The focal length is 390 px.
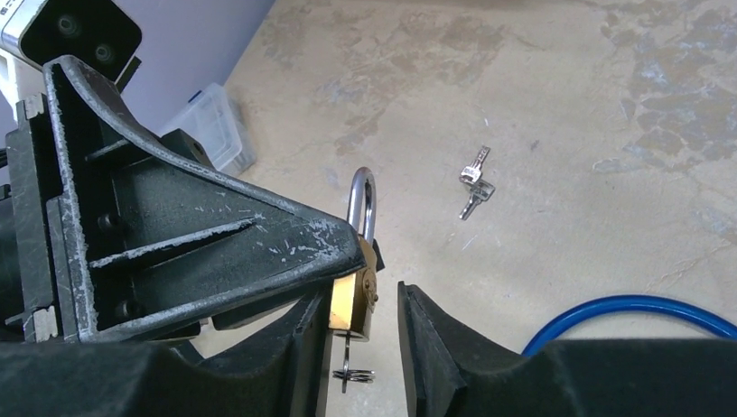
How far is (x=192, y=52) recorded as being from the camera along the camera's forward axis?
0.59m

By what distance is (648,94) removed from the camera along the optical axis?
0.32 meters

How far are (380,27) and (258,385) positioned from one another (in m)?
0.51

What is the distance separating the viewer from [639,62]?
334mm

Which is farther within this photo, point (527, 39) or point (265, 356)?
point (527, 39)

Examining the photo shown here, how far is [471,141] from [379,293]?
17.4cm

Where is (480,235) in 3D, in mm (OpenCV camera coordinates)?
(100, 24, 351)

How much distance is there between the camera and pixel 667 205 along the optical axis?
11.48 inches

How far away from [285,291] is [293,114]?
0.43 m

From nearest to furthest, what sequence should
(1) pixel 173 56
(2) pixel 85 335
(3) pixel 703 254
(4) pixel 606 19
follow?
(2) pixel 85 335 → (3) pixel 703 254 → (4) pixel 606 19 → (1) pixel 173 56

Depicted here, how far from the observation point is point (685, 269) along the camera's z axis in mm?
274

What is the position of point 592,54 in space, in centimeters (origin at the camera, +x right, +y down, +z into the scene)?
(20.4, -14.1, 35.6)

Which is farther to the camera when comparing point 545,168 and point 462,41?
point 462,41

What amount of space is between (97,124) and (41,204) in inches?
1.31

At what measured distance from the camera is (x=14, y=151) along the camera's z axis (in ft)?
0.44

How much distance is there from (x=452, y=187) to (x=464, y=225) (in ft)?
0.13

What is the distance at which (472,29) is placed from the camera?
1.403ft

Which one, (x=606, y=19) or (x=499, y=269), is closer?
(x=499, y=269)

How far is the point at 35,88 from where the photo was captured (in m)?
0.15

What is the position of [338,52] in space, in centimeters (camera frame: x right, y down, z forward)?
(-4.0, -20.4, 51.6)

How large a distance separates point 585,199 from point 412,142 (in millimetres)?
176

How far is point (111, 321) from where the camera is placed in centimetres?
11.4

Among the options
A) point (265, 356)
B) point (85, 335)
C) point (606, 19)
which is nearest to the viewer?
point (265, 356)
